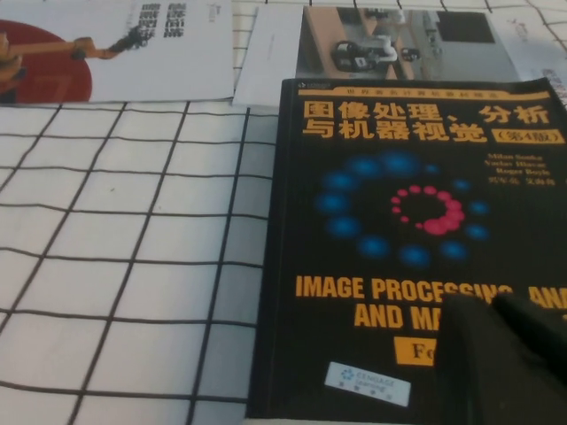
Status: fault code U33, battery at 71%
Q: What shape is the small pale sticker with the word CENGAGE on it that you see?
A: The sticker is a rectangle.
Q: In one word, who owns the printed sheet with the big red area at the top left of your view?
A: Unknown
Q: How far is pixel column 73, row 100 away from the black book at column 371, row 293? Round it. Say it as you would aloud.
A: Thirty centimetres.
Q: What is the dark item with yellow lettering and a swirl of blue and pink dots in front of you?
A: A book
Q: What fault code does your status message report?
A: U33
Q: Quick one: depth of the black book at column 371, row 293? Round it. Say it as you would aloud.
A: Twenty-four centimetres.
